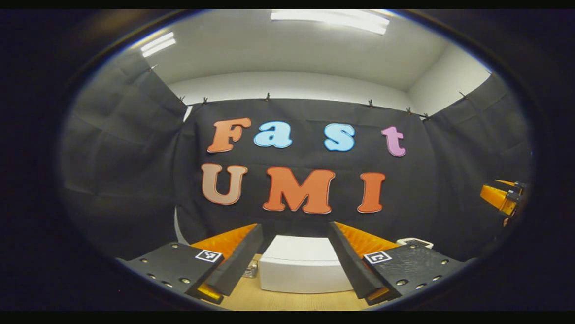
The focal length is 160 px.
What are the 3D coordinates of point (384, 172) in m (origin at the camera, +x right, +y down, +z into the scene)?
(0.569, 0.071, 0.803)

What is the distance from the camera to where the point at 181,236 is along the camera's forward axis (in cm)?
85.2

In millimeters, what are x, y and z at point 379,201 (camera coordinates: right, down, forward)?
(537, 264, 780)

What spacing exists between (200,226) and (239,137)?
2.458ft

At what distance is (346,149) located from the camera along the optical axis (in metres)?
0.931

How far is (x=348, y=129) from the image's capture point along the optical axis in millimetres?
951

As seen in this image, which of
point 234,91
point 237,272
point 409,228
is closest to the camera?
point 237,272

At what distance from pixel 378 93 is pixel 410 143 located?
1.199 metres

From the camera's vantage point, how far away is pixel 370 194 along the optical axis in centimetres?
79.3

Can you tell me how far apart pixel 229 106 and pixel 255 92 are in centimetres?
51.6

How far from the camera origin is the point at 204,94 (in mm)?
1469

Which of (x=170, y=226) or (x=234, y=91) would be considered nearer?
(x=170, y=226)

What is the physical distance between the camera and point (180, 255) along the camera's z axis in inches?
2.45

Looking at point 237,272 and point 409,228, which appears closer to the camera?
point 237,272

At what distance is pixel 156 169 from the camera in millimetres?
768

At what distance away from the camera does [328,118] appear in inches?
40.90

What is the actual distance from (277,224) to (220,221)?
36.8 cm

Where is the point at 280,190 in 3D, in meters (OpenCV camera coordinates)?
(-0.039, 0.179, 0.868)

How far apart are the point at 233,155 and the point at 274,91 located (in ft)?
3.318

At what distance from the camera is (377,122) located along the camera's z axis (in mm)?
922

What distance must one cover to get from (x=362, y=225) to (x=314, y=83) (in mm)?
1670

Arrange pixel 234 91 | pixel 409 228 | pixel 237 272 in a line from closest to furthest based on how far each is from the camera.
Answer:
1. pixel 237 272
2. pixel 409 228
3. pixel 234 91

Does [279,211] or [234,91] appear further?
[234,91]
